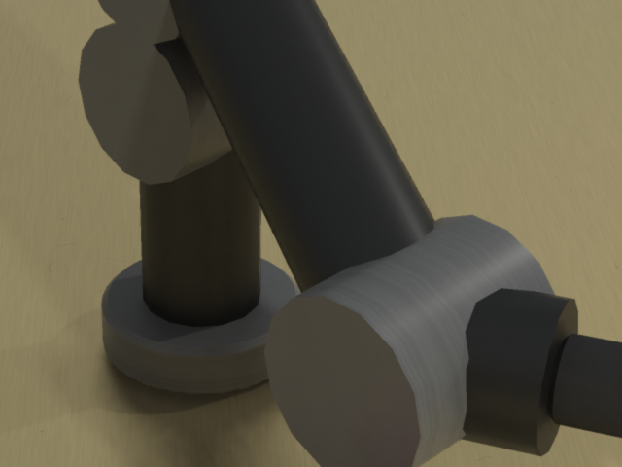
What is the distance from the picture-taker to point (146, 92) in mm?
1070

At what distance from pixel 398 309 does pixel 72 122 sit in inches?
26.98

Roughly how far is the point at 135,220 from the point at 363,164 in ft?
1.487

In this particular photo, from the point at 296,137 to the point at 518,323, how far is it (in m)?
0.156

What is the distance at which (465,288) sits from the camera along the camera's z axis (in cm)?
86.2

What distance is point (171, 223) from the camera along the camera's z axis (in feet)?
3.700

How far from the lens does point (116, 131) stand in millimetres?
1104

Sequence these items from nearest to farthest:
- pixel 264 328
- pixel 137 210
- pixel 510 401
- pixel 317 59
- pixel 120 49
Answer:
pixel 510 401
pixel 317 59
pixel 120 49
pixel 264 328
pixel 137 210

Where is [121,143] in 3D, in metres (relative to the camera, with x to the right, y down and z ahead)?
(-0.111, -0.053, 1.104)

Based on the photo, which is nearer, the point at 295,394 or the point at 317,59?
the point at 295,394

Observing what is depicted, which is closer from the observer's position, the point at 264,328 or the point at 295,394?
the point at 295,394

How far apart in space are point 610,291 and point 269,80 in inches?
16.01

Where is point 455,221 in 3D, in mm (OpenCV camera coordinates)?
(70, -6, 908)

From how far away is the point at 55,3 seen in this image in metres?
1.676

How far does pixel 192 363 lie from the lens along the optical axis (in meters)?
1.142

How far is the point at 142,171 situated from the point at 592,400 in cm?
35.7

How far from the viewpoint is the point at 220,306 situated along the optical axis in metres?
1.155

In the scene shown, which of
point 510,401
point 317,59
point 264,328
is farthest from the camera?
point 264,328

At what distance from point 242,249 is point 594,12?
647 millimetres

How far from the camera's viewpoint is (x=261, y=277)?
1212 millimetres

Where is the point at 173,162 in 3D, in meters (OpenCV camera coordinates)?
(-0.079, -0.040, 1.076)

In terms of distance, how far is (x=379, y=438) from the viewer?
0.852 metres

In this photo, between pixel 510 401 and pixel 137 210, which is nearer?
pixel 510 401
